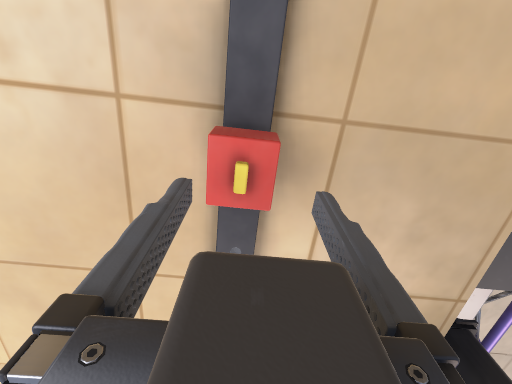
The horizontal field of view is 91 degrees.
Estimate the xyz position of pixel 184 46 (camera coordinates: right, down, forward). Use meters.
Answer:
(-0.063, -0.129, 0.224)

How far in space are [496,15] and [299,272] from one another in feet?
1.002

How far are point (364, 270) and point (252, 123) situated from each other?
171 mm

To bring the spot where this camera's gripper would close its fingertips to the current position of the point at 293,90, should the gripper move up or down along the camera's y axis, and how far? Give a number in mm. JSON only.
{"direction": "up", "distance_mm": 99}

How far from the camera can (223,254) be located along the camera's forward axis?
49 mm

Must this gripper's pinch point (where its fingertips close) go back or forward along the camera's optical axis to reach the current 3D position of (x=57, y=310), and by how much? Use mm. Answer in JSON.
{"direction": "back", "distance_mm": 102}

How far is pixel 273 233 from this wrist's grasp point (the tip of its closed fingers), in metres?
0.148

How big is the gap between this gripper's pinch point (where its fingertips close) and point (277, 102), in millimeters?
119

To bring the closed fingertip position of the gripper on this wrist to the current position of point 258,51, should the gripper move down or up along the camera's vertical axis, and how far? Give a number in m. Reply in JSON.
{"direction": "up", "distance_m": 0.119}

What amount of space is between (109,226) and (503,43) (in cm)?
43.6

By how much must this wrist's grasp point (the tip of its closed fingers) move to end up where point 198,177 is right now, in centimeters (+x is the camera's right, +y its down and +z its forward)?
(-6.1, -1.9, 10.8)

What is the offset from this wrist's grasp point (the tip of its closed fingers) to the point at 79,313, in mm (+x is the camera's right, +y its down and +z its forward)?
(-45, 29, -102)

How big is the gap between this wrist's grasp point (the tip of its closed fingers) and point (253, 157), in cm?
3.9

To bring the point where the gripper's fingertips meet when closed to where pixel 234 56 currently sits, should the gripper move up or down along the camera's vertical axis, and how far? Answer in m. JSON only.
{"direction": "up", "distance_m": 0.116}

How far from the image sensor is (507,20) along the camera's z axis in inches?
8.50

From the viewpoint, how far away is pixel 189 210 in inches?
11.56

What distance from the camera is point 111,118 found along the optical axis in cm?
25.0

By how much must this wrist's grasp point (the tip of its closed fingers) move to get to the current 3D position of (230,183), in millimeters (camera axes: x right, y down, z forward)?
(-19, -10, 34)

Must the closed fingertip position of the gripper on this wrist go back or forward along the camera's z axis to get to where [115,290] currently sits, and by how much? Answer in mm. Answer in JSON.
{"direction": "back", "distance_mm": 91}

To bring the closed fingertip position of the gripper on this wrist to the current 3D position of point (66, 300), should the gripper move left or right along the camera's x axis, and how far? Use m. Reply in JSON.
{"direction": "left", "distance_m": 0.050}
